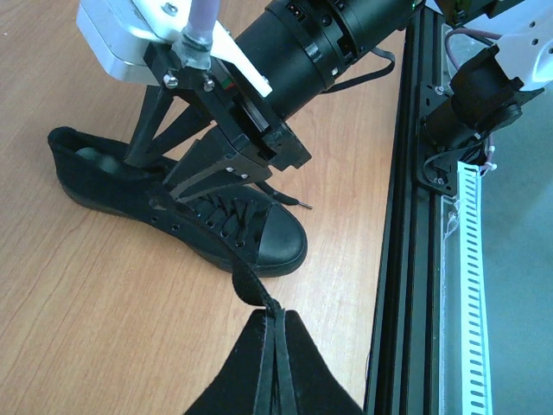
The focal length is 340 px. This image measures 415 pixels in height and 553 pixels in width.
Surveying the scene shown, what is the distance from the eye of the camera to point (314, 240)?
38.9 centimetres

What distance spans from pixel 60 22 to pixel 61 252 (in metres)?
0.278

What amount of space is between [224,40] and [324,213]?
0.887 ft

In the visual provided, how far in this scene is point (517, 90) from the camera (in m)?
0.369

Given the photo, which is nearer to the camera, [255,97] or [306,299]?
[255,97]

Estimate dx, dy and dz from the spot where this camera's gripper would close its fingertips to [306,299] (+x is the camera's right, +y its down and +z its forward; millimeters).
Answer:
(34, 61, 264)

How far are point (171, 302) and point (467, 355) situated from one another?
34.4 cm

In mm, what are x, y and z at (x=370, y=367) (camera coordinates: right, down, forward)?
(102, 166, 355)

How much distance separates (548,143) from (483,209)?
0.254 metres

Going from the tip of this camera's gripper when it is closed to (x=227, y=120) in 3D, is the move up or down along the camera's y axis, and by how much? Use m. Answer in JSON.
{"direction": "up", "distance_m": 0.081}

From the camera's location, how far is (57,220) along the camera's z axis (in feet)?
1.028

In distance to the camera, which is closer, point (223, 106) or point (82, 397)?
point (223, 106)

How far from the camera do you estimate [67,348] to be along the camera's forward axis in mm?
279

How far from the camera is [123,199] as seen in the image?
0.297 meters

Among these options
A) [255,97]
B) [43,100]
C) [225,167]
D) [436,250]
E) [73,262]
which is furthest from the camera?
[436,250]

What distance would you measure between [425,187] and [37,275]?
460 mm

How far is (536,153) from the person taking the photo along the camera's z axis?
585 millimetres

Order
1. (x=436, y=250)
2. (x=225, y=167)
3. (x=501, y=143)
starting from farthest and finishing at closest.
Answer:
1. (x=501, y=143)
2. (x=436, y=250)
3. (x=225, y=167)

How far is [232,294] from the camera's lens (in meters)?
0.338

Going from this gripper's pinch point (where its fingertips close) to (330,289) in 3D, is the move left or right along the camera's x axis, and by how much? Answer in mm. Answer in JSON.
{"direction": "right", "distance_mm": 62}

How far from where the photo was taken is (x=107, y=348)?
288 mm

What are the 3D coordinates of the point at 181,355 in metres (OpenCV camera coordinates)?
(-0.082, 0.132, 0.303)

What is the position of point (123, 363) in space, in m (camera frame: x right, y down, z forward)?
(-0.129, 0.132, 0.288)

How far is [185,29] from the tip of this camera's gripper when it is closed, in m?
0.120

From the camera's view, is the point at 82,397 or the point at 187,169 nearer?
the point at 187,169

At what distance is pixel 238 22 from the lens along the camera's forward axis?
0.481 metres

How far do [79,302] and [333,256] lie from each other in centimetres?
25.8
